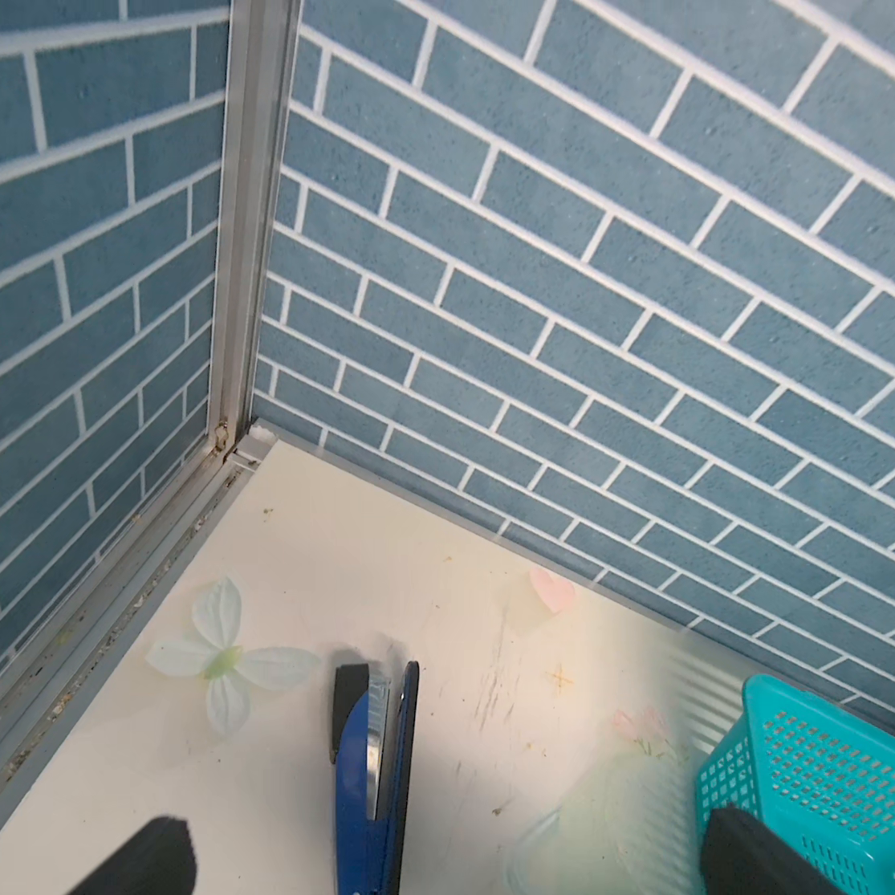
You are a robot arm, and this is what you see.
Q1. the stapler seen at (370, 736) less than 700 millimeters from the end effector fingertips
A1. yes

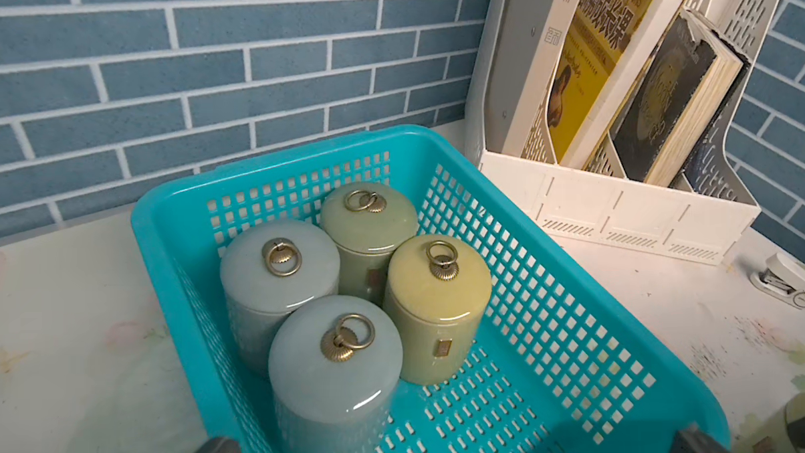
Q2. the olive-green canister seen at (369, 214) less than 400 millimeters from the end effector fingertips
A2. yes

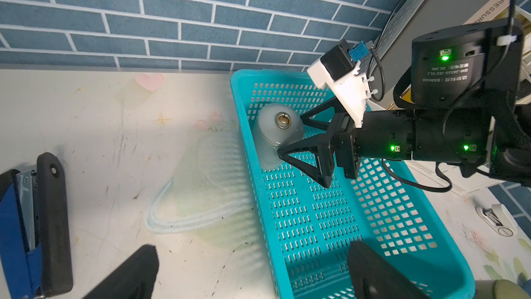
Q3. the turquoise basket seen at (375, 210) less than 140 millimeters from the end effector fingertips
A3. no

